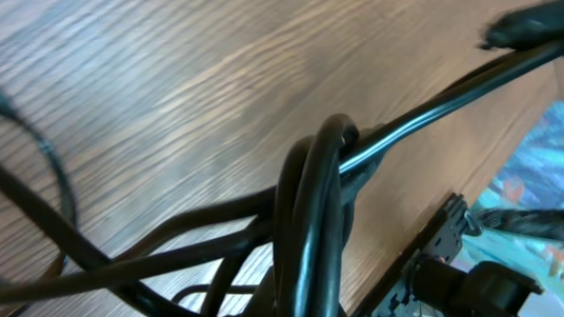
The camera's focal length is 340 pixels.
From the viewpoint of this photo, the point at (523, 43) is 11.2 cm away.
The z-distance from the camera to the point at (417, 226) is 51.5 cm.
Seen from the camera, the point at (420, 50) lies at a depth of 48.2 cm.
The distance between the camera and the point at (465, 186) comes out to 56.8 cm.
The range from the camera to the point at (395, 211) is 48.7 cm.
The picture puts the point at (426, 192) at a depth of 51.7 cm.
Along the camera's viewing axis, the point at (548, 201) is 92.6 cm out.
